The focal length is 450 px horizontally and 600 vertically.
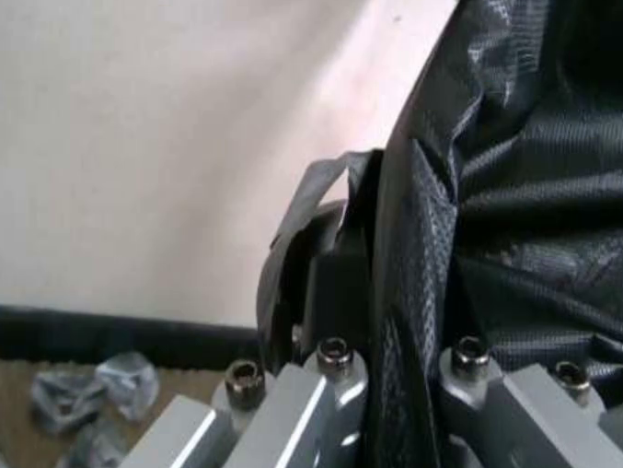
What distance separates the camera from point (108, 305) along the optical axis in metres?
0.43

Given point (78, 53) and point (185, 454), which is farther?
point (78, 53)

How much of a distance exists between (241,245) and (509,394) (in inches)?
14.58

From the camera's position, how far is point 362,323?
108 millimetres

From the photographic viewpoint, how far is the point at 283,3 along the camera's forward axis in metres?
0.32

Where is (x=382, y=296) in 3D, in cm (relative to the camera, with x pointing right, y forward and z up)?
(1.7, 10.5, -1.1)

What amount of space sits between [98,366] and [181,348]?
8.1 cm

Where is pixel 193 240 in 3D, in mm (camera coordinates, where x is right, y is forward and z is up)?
(-106, 419, -5)

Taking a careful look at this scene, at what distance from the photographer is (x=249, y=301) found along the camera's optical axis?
0.49 meters

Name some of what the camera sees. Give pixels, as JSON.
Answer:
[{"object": "film", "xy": [594, 181]}]

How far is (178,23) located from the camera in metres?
0.31

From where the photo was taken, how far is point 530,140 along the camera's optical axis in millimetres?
148

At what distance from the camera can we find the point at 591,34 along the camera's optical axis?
0.14m

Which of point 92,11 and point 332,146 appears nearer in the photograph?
point 92,11

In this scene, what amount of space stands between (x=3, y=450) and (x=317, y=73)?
351mm

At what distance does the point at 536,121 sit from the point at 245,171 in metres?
0.28

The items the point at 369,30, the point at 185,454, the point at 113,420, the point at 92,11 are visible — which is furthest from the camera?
the point at 113,420

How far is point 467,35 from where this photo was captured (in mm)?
127
